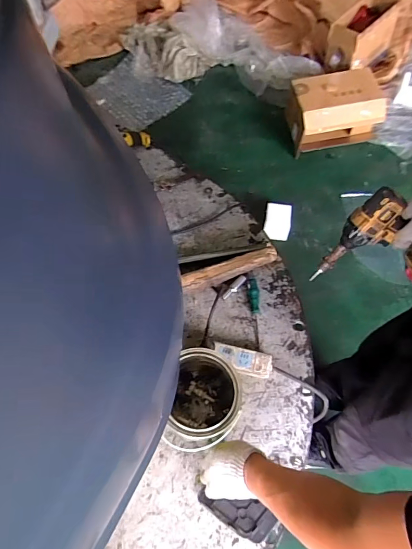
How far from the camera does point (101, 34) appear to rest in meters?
2.200

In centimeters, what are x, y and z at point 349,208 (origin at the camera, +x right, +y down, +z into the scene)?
(63.2, -29.2, 169.5)

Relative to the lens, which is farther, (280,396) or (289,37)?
(289,37)

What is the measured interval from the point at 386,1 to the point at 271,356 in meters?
1.884

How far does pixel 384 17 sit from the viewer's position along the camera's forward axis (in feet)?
5.747

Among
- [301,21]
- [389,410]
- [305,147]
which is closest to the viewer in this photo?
[389,410]

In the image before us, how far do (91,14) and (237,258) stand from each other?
216.4 cm

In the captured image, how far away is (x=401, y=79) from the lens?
1.915 metres

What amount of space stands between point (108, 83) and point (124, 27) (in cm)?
42.7

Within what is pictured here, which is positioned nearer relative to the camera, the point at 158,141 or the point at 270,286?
the point at 270,286

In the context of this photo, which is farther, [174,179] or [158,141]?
[158,141]

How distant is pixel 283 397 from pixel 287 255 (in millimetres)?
872

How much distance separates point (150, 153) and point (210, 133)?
31.86 inches

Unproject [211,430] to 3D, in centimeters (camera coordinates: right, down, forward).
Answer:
(0.8, 27.5, 63.8)

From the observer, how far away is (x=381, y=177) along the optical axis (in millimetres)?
1685

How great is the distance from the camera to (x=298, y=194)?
1670 mm

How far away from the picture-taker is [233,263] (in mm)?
882

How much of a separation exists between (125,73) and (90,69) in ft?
0.704

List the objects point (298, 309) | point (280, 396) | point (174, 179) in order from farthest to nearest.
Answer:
point (174, 179)
point (298, 309)
point (280, 396)

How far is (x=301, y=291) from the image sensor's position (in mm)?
1543

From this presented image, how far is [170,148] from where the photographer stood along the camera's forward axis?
1.779 metres

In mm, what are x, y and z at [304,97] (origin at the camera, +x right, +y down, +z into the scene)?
(430, -783, 1696)

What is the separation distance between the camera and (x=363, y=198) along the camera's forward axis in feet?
5.478
